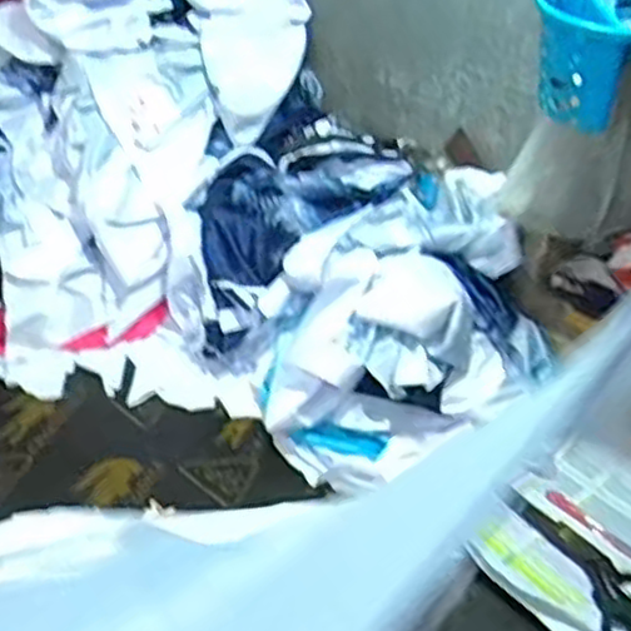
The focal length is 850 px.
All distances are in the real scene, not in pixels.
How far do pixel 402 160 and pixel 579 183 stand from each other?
0.304 meters

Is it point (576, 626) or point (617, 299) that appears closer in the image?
point (576, 626)

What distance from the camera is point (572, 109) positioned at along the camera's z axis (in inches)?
31.38

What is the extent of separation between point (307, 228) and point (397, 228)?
0.118m

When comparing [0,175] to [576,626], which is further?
[0,175]

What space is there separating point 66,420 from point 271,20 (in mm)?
627

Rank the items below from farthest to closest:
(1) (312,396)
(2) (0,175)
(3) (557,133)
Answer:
1. (2) (0,175)
2. (1) (312,396)
3. (3) (557,133)

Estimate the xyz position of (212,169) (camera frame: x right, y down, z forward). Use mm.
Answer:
(-140, -199, 1145)

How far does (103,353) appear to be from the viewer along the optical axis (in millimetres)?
1123

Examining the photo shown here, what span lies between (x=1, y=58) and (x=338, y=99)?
0.492 m

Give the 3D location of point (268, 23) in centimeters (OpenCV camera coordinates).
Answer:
(-6.8, -42.3, 120.9)

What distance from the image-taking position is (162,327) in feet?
3.793

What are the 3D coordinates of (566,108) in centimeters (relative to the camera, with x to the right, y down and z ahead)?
(23.7, -19.7, 80.0)

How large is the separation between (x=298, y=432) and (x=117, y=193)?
398 mm

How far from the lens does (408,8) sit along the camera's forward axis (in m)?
1.108

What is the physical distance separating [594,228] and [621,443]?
24.7 cm

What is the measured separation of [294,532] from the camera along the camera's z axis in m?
0.486

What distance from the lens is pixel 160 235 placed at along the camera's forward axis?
112.1cm

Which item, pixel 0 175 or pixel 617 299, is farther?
pixel 0 175

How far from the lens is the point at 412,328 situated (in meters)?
0.974

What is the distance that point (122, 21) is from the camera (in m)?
1.169

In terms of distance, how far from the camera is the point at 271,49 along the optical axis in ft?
3.992

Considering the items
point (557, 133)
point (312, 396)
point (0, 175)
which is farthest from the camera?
point (0, 175)
